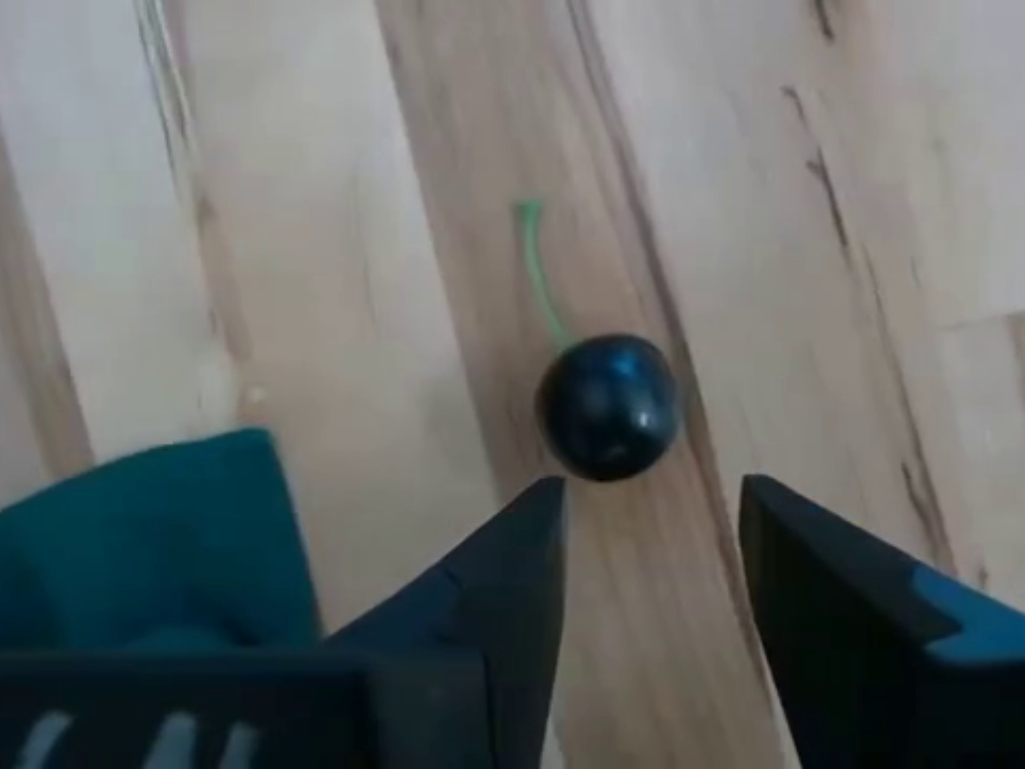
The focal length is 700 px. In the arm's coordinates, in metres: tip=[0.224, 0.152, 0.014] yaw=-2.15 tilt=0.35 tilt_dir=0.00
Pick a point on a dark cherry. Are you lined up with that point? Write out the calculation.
Dark cherry: at (609, 409)
Going straight down, the gripper lands at: (673, 477)
Gap right in the picture ≈ -0.009 m
Gap up in the picture ≈ 0.014 m
Picture right, in the arm's axes = (cos(yaw), sin(yaw)) = (cos(-2.15), sin(-2.15)) = (-0.547, -0.837)
Picture up, in the arm's axes = (-sin(yaw), cos(yaw)) = (0.837, -0.547)
Move = gap right · picture right + gap up · picture up = -0.009 · (-0.547, -0.837) + 0.014 · (0.837, -0.547) = (0.017, 0.000) m
New position = tip + move = (0.224, 0.152) + (0.017, 0.000) = (0.241, 0.152) m
Length of the move = √(0.017² + 0.000²) = 0.017 m
Lined up (within 0.02 m)? 0.017 < 0.02, so yes
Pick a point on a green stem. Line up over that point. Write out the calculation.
Green stem: at (528, 210)
Going straight down, the gripper lands at: (673, 477)
Gap right in the picture ≈ -0.028 m
Gap up in the picture ≈ 0.051 m
Picture right, in the arm's axes = (cos(yaw), sin(yaw)) = (cos(-2.15), sin(-2.15)) = (-0.547, -0.837)
Picture up, in the arm's axes = (-sin(yaw), cos(yaw)) = (0.837, -0.547)
Move = gap right · picture right + gap up · picture up = -0.028 · (-0.547, -0.837) + 0.051 · (0.837, -0.547) = (0.058, -0.004) m
New position = tip + move = (0.224, 0.152) + (0.058, -0.004) = (0.282, 0.148) m
Length of the move = √(0.058² + (-0.004)²) = 0.058 m
Lined up before the move (within 0.02 m)? 0.058 ≥ 0.02, so no
